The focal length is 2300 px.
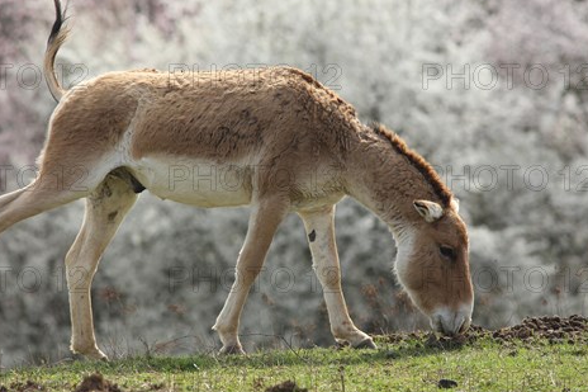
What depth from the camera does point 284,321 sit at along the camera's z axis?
37.5 metres

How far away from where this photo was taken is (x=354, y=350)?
785 inches

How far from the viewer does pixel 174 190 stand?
2091 cm

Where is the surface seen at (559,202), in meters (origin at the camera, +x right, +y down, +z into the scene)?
(4.76, 0.11, 41.16)

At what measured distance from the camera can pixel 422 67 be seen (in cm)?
3983

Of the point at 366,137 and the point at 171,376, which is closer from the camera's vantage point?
the point at 171,376

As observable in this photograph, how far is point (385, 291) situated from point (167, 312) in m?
6.33

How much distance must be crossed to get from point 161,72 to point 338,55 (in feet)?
58.6

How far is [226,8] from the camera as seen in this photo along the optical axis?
4365cm

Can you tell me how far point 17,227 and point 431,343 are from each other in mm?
22545

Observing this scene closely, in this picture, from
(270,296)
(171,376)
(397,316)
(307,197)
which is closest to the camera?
(171,376)

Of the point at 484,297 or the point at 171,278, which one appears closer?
the point at 484,297

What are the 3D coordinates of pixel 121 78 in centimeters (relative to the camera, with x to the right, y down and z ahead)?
(-162, -110, 2146)

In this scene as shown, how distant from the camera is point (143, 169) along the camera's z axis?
20.7 metres

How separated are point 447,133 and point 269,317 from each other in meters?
4.54

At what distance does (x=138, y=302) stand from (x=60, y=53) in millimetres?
7182

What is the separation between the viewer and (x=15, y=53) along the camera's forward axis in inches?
1925

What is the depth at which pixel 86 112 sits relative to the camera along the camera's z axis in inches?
814

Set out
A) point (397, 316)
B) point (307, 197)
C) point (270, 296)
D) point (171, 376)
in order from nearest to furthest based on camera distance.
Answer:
point (171, 376) → point (307, 197) → point (397, 316) → point (270, 296)

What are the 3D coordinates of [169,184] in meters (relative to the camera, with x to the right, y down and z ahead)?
(-1.13, -0.10, 20.80)

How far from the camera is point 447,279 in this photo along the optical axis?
19.7m

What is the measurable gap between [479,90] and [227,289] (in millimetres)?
5646

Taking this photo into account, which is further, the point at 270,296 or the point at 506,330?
the point at 270,296
